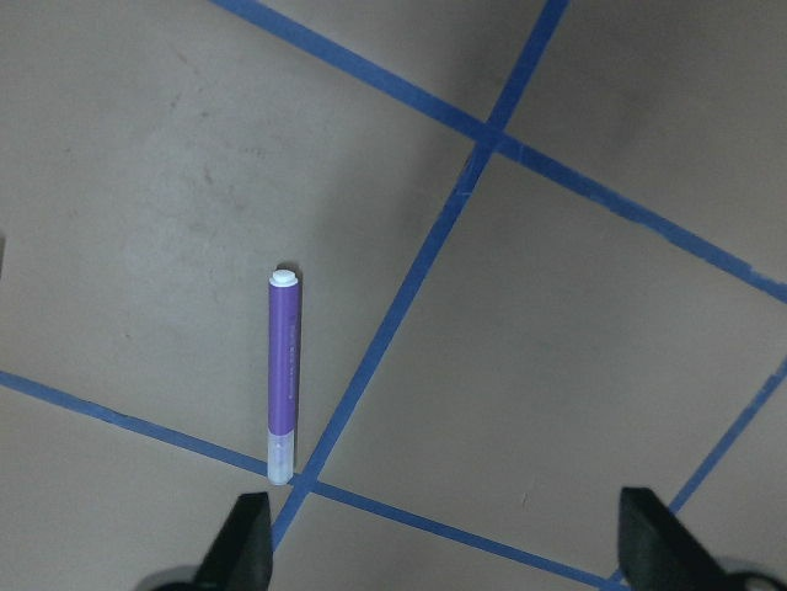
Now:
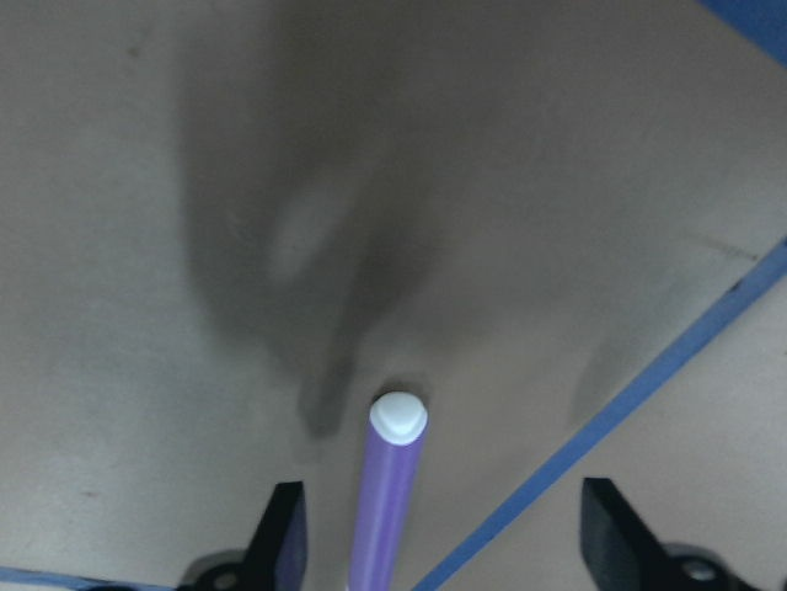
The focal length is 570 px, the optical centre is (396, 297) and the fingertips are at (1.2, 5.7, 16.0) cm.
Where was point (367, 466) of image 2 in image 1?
[271, 299]
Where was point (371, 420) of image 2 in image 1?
[270, 279]
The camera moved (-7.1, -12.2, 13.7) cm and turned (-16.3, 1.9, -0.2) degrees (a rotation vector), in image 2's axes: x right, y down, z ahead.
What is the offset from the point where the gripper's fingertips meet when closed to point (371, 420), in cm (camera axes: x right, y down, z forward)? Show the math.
Same point in image 1: (270, 279)
Lens distortion: small
With the camera's turn undone = (270, 279) rotated by (16.3, -1.9, 0.2) degrees = (243, 109)
Shift in y = 109 − 420 = -311 px
Pixels from centre = 109 − 297 = -188 px
Depth = (focal length × move down − pixels from centre × move ahead) / shift = (570 × (-12.2) − (-188) × 13.7) / (-311) = (-6954 − (-2575.6)) / (-311) = -4378.4 / (-311) = 14.1 cm
Right of the camera = (x − centre x) × depth / focal length = (371 − 396) × 14.1 / 570 = -0.6 cm
Down from the camera = (y − centre y) × depth / focal length = (420 − 297) × 14.1 / 570 = 3.0 cm
From the fingertips = (right, down, depth) − fingertips = (-0.6, 3.0, 14.1) − (1.2, 5.7, 16.0) = (-1.8, -2.7, -1.9) cm
If I closed now, would that point be between the fingertips? no
